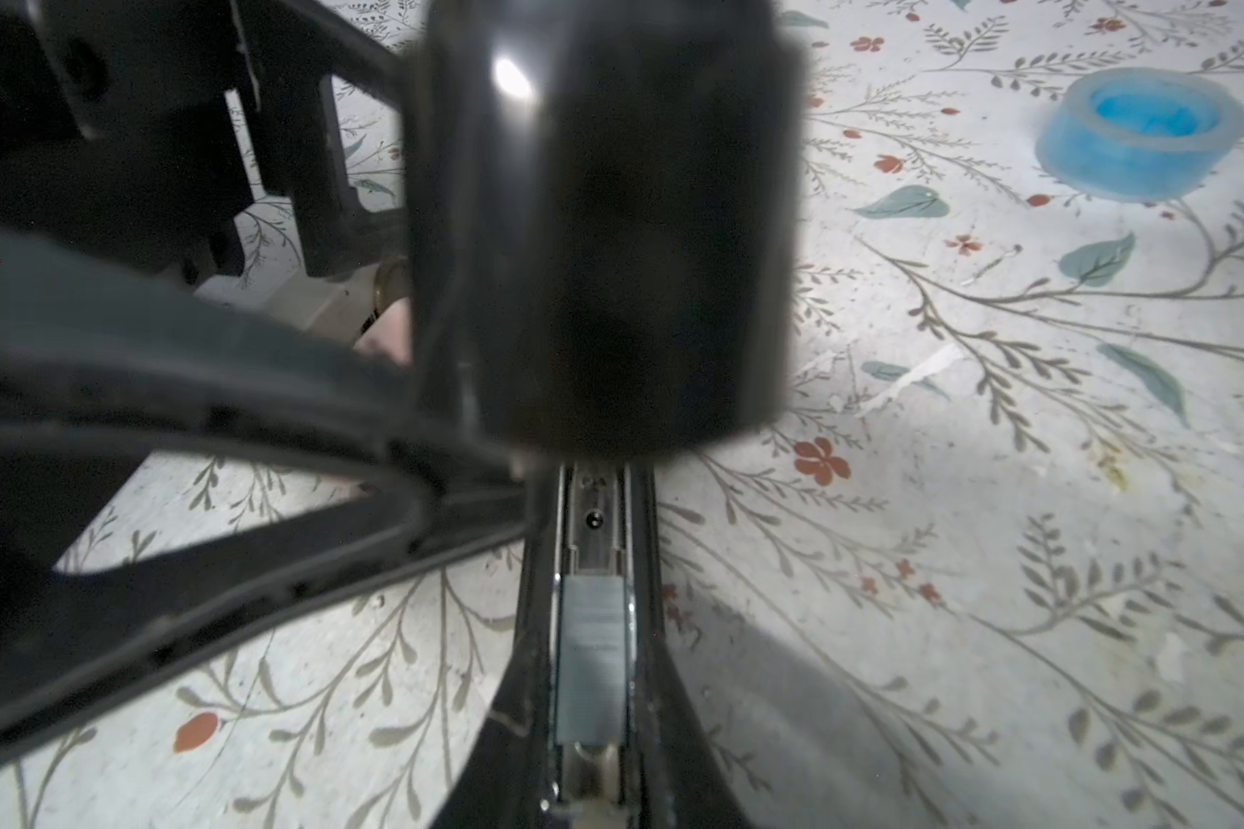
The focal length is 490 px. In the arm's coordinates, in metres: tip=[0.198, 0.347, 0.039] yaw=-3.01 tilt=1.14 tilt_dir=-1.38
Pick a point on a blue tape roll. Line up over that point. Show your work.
Blue tape roll: pixel (1149, 135)
Where the gripper would land: (605, 685)
Offset right in the image ≈ 0.191 m
Offset up in the image ≈ 0.141 m
Image right, in the arm's axes = (cos(yaw), sin(yaw)) = (cos(-3.01), sin(-3.01)) = (-0.991, -0.131)
Image up, in the arm's axes = (-sin(yaw), cos(yaw)) = (0.131, -0.991)
Move = offset right × image right + offset up × image up = 0.191 × (-0.991, -0.131) + 0.141 × (0.131, -0.991) = (-0.171, -0.165) m
Goal = tip + move = (0.198, 0.347) + (-0.171, -0.165) = (0.027, 0.182) m
Length of the move = √((-0.171)² + (-0.165)²) = 0.238 m
Lined up already (within 0.02 m)? 0.238 ≥ 0.02, so no
